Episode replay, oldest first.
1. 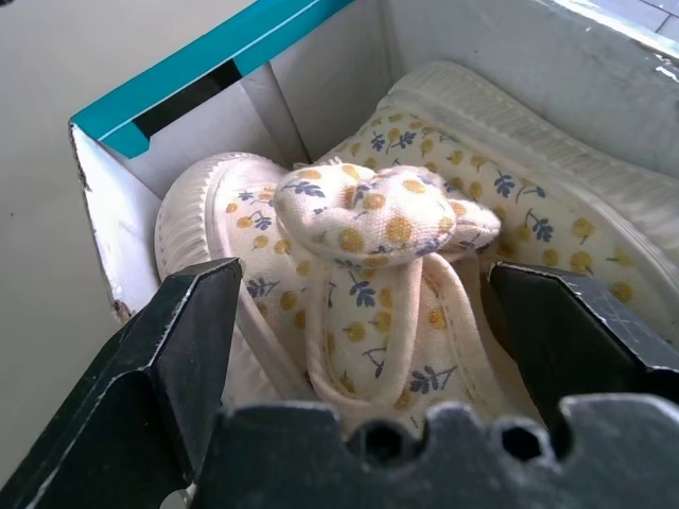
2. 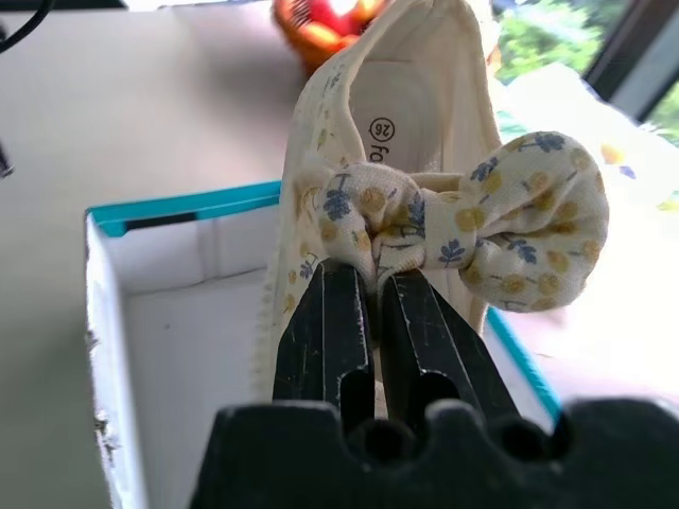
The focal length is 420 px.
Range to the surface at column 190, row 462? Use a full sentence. The surface at column 190, row 462 has a depth from the camera of 24 cm.
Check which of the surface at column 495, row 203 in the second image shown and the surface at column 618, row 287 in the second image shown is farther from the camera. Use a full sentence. As for the surface at column 495, row 203 in the second image shown and the surface at column 618, row 287 in the second image shown, the farther away is the surface at column 618, row 287 in the second image shown.
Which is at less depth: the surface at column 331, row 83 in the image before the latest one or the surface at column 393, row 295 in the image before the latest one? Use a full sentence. Of the two, the surface at column 331, row 83 in the image before the latest one and the surface at column 393, row 295 in the image before the latest one, the one nearest the camera is the surface at column 393, row 295 in the image before the latest one.
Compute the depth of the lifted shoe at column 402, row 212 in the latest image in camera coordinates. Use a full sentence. The camera is separated from the lifted shoe at column 402, row 212 in the latest image by 9 cm.
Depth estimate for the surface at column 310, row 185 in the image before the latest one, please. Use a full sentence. The camera is separated from the surface at column 310, row 185 in the image before the latest one by 10 cm.
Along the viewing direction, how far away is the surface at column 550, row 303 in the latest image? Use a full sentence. Looking through the camera, the surface at column 550, row 303 in the latest image is about 9 cm away.
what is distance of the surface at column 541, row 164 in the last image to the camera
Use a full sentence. Looking through the camera, the surface at column 541, row 164 in the last image is about 8 cm away.
